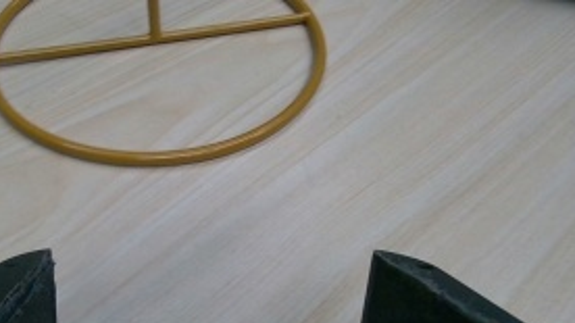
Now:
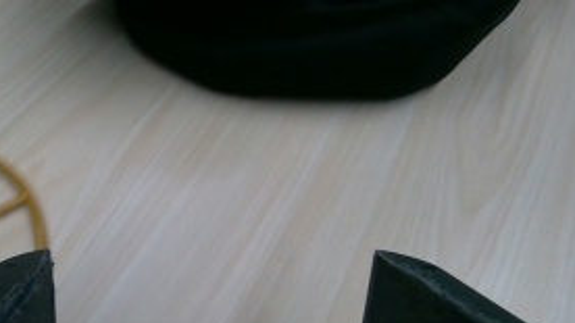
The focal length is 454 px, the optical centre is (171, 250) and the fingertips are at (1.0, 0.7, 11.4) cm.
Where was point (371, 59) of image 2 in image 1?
out of view
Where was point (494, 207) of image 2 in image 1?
out of view
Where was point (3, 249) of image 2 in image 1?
[278, 52]
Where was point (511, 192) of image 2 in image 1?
out of view
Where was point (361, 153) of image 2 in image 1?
out of view
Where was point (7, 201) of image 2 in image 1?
[289, 15]
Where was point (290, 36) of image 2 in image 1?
out of view
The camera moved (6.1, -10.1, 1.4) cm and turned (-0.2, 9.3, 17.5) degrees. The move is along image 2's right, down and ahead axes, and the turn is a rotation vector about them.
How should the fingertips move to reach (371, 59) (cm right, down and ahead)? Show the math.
Same point in image 1: out of view, so can't triangulate
Depth ~ 21.5 cm
Right of the camera = (x - centre x) * depth / focal length = (371 - 171) * 21.5 / 454 = 9.5 cm
Down from the camera = (y - centre y) * depth / focal length = (59 - 250) * 21.5 / 454 = -9.0 cm
Offset = (right, down, depth) - fingertips = (9.5, -9.0, 21.5) - (1.0, 0.7, 11.4) = (8.5, -9.7, 10.1) cm
Between the fingers? no
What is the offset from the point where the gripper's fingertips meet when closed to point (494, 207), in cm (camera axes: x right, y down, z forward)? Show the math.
Same point in image 1: out of view, so can't triangulate
Depth ~ 20.2 cm
Right of the camera ~ 14.6 cm
Down from the camera ~ -1.9 cm
Offset = (right, down, depth) - fingertips = (14.6, -1.9, 20.2) - (1.0, 0.7, 11.4) = (13.6, -2.6, 8.8) cm
Between the fingers? no
